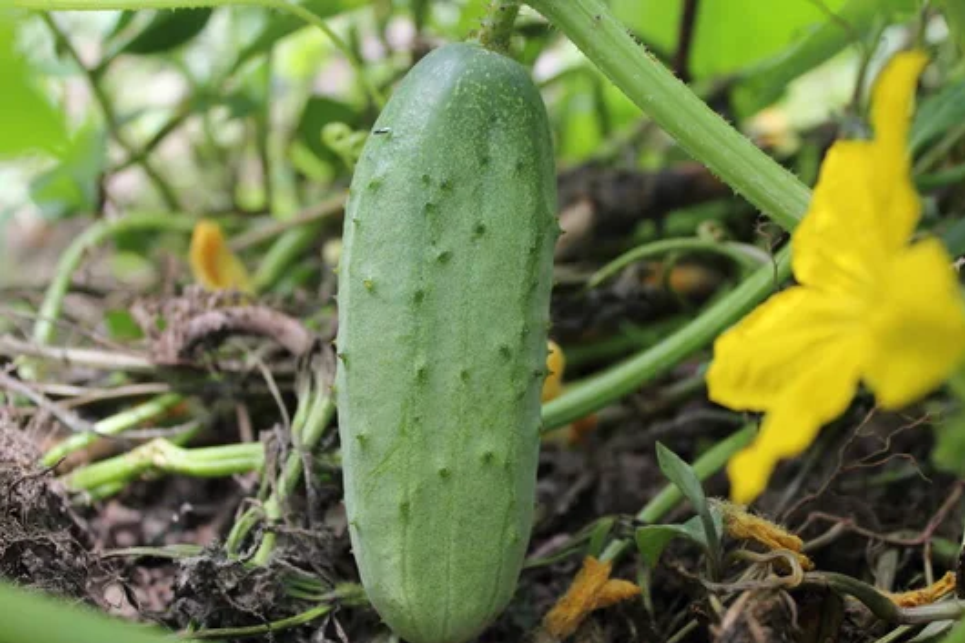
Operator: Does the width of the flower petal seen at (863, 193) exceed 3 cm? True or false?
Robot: false
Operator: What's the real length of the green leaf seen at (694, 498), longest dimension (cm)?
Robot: about 2.5 cm
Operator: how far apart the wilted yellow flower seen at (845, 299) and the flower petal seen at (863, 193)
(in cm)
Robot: about 1.7 cm
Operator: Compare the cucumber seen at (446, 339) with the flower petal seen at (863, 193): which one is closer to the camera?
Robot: the flower petal
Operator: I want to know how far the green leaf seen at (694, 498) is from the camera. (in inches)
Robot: about 12.1 in
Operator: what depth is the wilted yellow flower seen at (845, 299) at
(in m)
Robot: about 0.254 m
